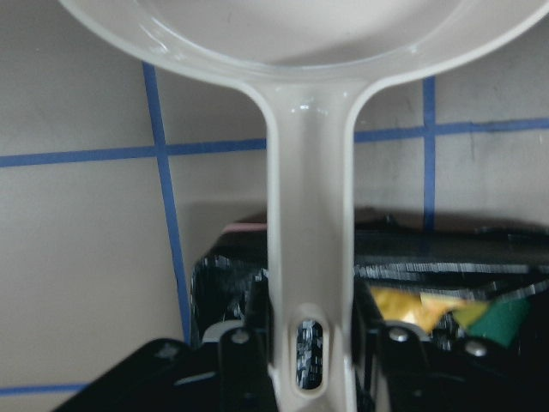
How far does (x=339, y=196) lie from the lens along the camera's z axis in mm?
147

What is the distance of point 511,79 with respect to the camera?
0.343 m

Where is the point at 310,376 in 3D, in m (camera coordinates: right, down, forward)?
(0.011, 0.067, 0.156)

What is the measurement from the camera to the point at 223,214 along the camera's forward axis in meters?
0.372

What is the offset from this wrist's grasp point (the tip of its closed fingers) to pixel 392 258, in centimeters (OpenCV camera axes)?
(6.8, 0.0, 12.7)

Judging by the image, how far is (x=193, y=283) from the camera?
0.282 m

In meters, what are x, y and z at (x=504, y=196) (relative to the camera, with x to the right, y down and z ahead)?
(0.207, -0.007, 0.371)

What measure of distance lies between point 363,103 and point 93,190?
11.80 inches

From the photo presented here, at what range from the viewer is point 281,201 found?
0.149 meters

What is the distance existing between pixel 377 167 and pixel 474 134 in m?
0.090

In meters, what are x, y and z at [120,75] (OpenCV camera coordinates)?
(-0.136, -0.110, 0.339)

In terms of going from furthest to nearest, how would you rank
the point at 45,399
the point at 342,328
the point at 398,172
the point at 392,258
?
the point at 45,399, the point at 398,172, the point at 392,258, the point at 342,328

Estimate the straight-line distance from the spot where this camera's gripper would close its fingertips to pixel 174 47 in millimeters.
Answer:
127

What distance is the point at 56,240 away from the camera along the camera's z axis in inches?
14.88

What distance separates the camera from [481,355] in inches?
3.95

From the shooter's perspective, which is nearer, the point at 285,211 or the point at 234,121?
the point at 285,211

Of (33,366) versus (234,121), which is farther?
(33,366)

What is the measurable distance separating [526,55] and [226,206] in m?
0.289

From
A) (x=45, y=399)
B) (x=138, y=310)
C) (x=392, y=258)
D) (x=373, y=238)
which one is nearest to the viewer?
(x=392, y=258)

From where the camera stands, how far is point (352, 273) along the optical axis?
0.473 feet

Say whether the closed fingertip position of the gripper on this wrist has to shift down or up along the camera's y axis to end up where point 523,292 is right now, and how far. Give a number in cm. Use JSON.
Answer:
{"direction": "down", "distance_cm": 2.1}

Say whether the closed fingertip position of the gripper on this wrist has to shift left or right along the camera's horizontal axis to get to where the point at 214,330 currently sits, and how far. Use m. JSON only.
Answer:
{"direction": "left", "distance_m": 0.031}

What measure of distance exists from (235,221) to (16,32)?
0.789ft

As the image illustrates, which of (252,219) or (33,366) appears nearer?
(252,219)

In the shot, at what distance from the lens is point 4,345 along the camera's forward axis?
0.408 m

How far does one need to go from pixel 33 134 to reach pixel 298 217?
1.014ft

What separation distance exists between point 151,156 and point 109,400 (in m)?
0.296
